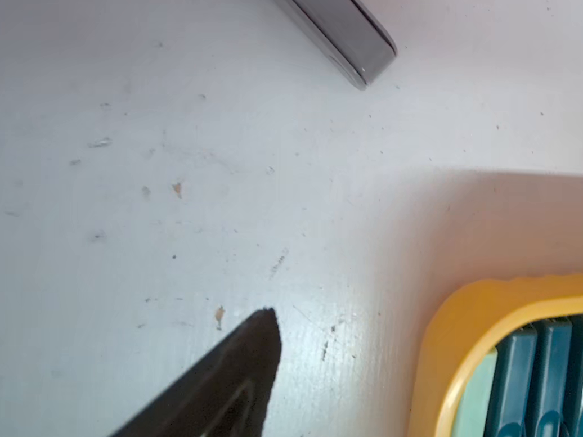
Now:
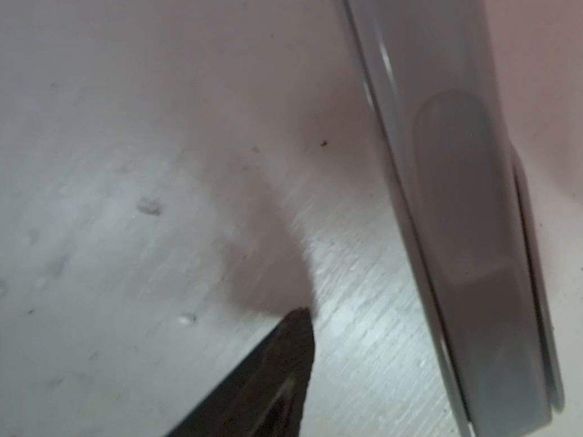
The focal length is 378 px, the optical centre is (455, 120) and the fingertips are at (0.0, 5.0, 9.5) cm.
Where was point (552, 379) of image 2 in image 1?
[384, 36]
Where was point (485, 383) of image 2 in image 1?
[347, 37]
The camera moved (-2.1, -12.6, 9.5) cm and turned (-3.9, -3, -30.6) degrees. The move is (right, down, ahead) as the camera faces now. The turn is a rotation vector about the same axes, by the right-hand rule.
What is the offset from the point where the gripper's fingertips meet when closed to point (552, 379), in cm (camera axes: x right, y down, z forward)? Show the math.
Match in image 1: (384, 36)
Lens distortion: small
With the camera's turn undone = (384, 36) rotated by (3.9, 3, 30.6) degrees = (462, -10)
Parallax in y = -10 − 379 = -389 px
Pixels from centre = -10 − 120 = -130 px
Depth = (focal length × move down − pixels from centre × move ahead) / parallax = (378 × (-12.6) − (-130) × 9.5) / (-389) = (-4762.8 − (-1235)) / (-389) = -3527.8 / (-389) = 9.1 cm
Right of the camera ≈ 2.3 cm
Down from the camera ≈ 5.8 cm
Offset = (right, down, depth) − fingertips = (2.3, 5.8, 9.1) − (0.0, 5.0, 9.5) = (2.3, 0.8, -0.4) cm
Would closing now pinch that exact spot? maybe
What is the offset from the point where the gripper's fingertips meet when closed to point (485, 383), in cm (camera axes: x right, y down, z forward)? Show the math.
Match in image 1: (347, 37)
Lens distortion: small
With the camera's turn undone = (347, 37) rotated by (3.9, 3, 30.6) degrees = (429, -27)
Parallax in y = -27 − 383 = -410 px
Pixels from centre = -27 − 120 = -147 px
Depth = (focal length × move down − pixels from centre × move ahead) / parallax = (378 × (-12.6) − (-147) × 9.5) / (-410) = (-4762.8 − (-1396.5)) / (-410) = -3366.3 / (-410) = 8.2 cm
Right of the camera ≈ 0.6 cm
Down from the camera ≈ 5.4 cm
Offset = (right, down, depth) − fingertips = (0.6, 5.4, 8.2) − (0.0, 5.0, 9.5) = (0.6, 0.4, -1.3) cm
Would closing now pinch that exact spot? yes
